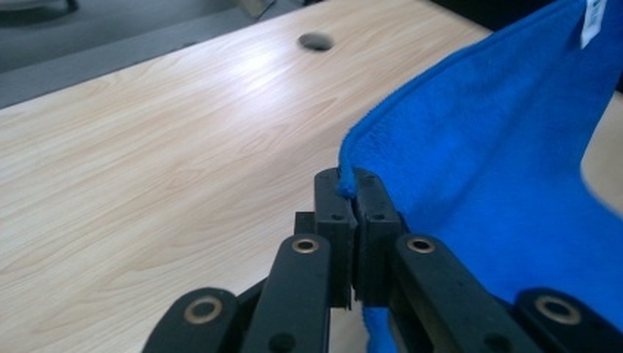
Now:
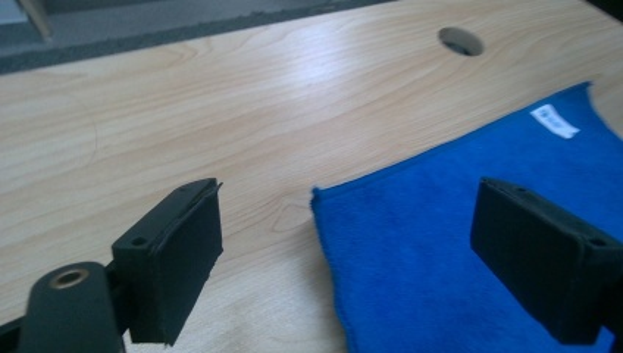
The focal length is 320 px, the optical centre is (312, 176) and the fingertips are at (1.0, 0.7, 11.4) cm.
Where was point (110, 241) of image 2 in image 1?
[58, 212]
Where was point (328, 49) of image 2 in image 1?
[211, 65]
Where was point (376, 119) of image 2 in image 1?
[245, 107]
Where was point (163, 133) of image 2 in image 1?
[89, 141]
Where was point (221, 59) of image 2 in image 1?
[128, 85]
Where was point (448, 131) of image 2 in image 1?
[299, 106]
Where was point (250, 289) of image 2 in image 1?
[155, 222]
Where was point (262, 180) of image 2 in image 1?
[163, 158]
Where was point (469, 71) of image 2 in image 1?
[319, 63]
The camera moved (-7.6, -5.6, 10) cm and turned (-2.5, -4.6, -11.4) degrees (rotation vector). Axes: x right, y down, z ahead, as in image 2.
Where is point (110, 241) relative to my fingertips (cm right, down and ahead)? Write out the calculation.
Match in image 1: (58, 212)
Lens distortion: small
Without the rotation = (58, 212) rotated by (2.5, 4.6, 11.4) degrees = (97, 151)
Shift in y = 151 - 241 = -90 px
Pixels from centre = 151 - 176 = -25 px
Depth = (focal length * move down - pixels from centre * move ahead) / shift = (320 * (-5.6) - (-25) * 10) / (-90) = (-1792 - (-250)) / (-90) = -1542 / (-90) = 17.1 cm
Right of the camera = (x - centre x) * depth / focal length = (110 - 312) * 17.1 / 320 = -10.8 cm
Down from the camera = (y - centre y) * depth / focal length = (241 - 176) * 17.1 / 320 = 3.5 cm
Offset = (right, down, depth) - fingertips = (-10.8, 3.5, 17.1) - (1.0, 0.7, 11.4) = (-11.8, 2.8, 5.7) cm
Between the fingers? no
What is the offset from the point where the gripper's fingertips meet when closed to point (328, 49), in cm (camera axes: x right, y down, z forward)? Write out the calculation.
Match in image 1: (211, 65)
Lens distortion: small
Without the rotation = (211, 65) rotated by (2.5, 4.6, 11.4) degrees = (262, 36)
Shift in x = 262 - 328 = -66 px
Pixels from centre = 262 - 312 = -50 px
Depth = (focal length * move right - pixels from centre * move ahead) / shift = (320 * (-7.6) - (-50) * 10) / (-66) = (-2432 - (-500)) / (-66) = -1932 / (-66) = 29.3 cm
Right of the camera = (x - centre x) * depth / focal length = (328 - 312) * 29.3 / 320 = 1.5 cm
Down from the camera = (y - centre y) * depth / focal length = (49 - 176) * 29.3 / 320 = -11.6 cm
Offset = (right, down, depth) - fingertips = (1.5, -11.6, 29.3) - (1.0, 0.7, 11.4) = (0.5, -12.3, 17.9) cm
Between the fingers? no
